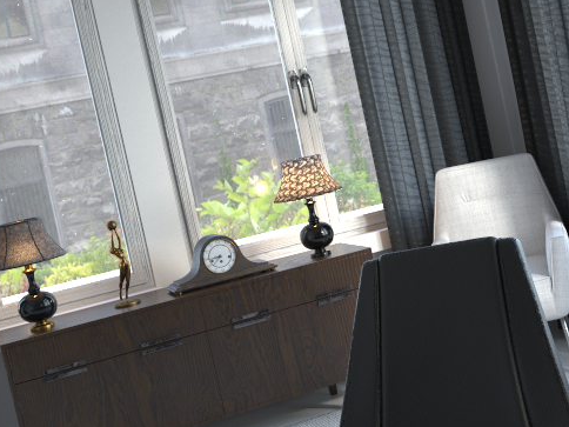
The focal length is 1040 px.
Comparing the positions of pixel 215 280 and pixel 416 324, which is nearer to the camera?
pixel 416 324

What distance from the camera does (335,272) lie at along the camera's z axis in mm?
4063

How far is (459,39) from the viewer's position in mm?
4630

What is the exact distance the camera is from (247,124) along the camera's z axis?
4.48 m

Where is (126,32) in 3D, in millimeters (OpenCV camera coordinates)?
(-639, -738, 4313)

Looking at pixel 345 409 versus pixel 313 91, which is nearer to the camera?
pixel 345 409

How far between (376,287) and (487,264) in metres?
0.26

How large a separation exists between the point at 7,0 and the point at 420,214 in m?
1.91

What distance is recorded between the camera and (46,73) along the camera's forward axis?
425cm

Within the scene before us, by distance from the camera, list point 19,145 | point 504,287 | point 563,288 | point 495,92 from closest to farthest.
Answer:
point 504,287 → point 563,288 → point 19,145 → point 495,92

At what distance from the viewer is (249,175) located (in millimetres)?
4491

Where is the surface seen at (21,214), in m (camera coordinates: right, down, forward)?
(-1.02, 0.00, 4.24)

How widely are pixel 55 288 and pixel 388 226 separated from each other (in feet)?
4.57

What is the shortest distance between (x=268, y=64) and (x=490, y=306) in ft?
8.08

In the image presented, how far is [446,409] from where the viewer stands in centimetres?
225

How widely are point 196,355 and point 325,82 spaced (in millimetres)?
1366

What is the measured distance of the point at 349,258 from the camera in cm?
408

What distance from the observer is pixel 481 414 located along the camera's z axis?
2215 millimetres

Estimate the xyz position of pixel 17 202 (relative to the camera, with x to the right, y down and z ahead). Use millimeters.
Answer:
(-1042, -44, 4236)

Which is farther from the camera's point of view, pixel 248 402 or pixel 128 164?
pixel 128 164

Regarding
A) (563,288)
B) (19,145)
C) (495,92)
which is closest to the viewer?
(563,288)

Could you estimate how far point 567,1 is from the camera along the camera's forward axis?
3.99m

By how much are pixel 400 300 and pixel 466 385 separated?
9.5 inches
